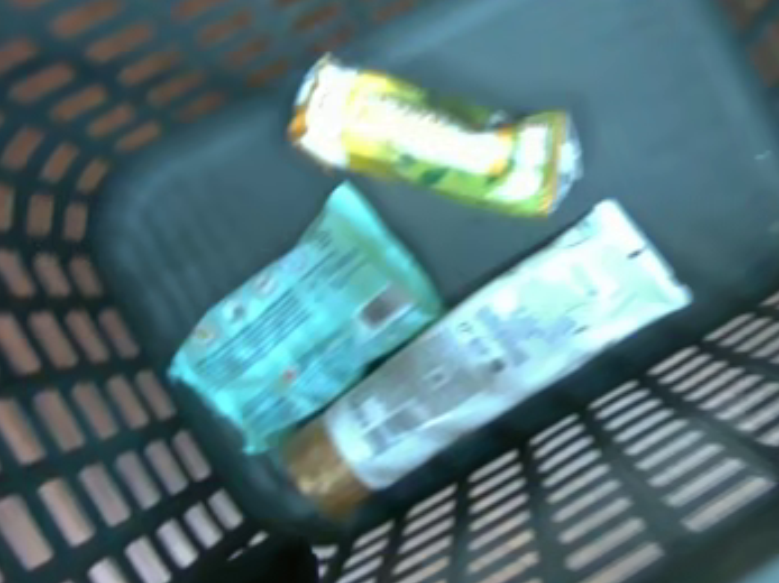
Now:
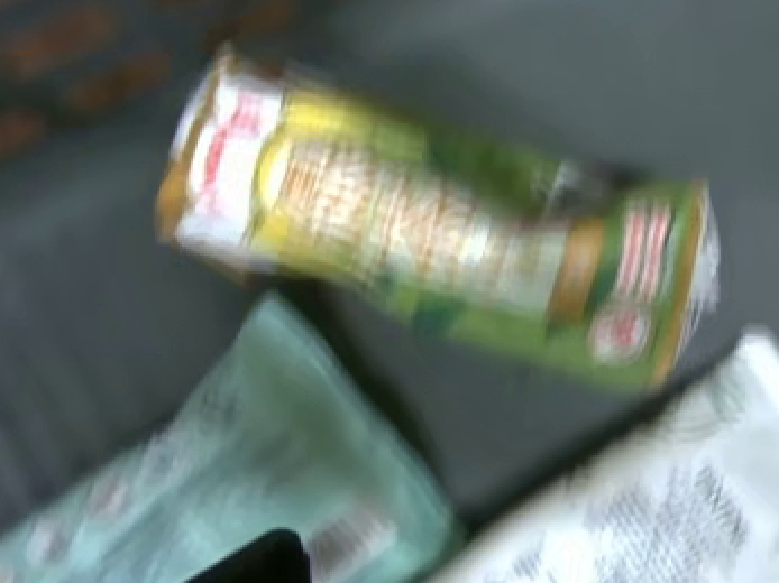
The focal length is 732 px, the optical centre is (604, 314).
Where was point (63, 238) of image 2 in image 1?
[228, 159]
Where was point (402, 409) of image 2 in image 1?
[413, 246]
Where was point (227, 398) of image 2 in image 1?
[323, 232]
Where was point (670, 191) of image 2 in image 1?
[547, 115]
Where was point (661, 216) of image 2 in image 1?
[542, 126]
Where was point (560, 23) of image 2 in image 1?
[491, 37]
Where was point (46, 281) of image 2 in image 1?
[218, 182]
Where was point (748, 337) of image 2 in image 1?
[603, 202]
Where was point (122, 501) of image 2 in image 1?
[271, 287]
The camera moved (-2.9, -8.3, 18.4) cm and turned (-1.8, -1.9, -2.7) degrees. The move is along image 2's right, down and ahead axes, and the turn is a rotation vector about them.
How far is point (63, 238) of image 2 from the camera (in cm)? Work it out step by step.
In image 1: (228, 159)
Lens distortion: small
Corrected for the turn = (228, 159) rotated by (1.8, 1.9, 2.7) degrees = (264, 121)
Disparity in x = 264 - 63 = 201 px
Pixels from centre = 264 - 604 = -340 px
Depth = (focal length × move right - pixels from centre × move ahead) / disparity = (732 × (-2.9) - (-340) × 18.4) / 201 = (-2122.8 - (-6256)) / 201 = 4133.2 / 201 = 20.6 cm
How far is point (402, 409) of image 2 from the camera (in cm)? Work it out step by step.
In image 1: (413, 246)
Lens distortion: small
Corrected for the turn = (413, 246) rotated by (1.8, 1.9, 2.7) degrees = (442, 215)
Disparity in y = 215 - 409 = -194 px
Pixels from centre = 215 - 314 = -99 px
Depth = (focal length × move down - pixels from centre × move ahead) / disparity = (732 × (-8.3) - (-99) × 18.4) / (-194) = (-6075.6 - (-1821.6)) / (-194) = -4254 / (-194) = 21.9 cm
